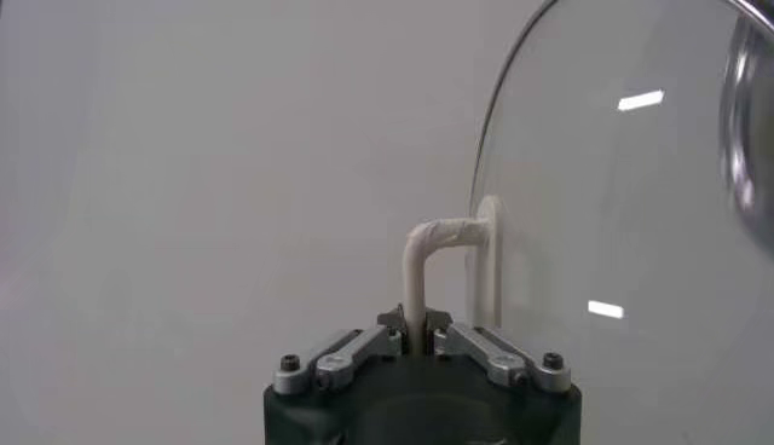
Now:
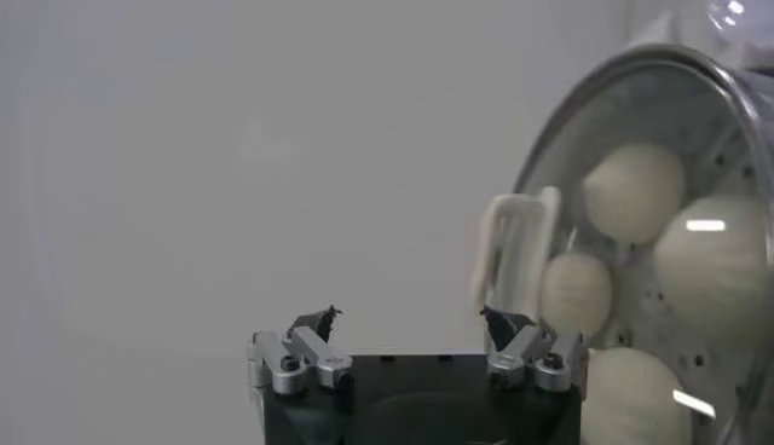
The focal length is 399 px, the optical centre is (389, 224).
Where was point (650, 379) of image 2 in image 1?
out of view
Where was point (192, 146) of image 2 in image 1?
[345, 60]
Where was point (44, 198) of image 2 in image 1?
[229, 128]
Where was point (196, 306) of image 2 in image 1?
[361, 214]
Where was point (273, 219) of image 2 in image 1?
[429, 121]
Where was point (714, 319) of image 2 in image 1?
out of view
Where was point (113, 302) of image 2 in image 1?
[290, 215]
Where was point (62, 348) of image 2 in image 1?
[254, 257]
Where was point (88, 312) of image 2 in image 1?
[271, 225]
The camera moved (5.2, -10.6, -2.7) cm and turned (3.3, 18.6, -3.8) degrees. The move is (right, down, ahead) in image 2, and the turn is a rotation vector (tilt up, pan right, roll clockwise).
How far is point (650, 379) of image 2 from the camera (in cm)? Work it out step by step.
In image 1: out of view, so can't triangulate
Depth ≈ 23.7 cm
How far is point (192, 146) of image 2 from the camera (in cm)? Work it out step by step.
In image 1: (345, 60)
Lens distortion: small
With the camera's turn undone = (345, 60) rotated by (-3.3, -18.6, 3.8) degrees = (218, 66)
Parallax in y = 66 − 146 = -80 px
Pixels from centre = 66 − 224 = -158 px
Depth = (focal length × move down − pixels from centre × move ahead) ÷ parallax = (399 × (-10.6) − (-158) × (-2.7)) ÷ (-80) = (-4229.4 − 426.6) ÷ (-80) = -4656 ÷ (-80) = 58.2 cm
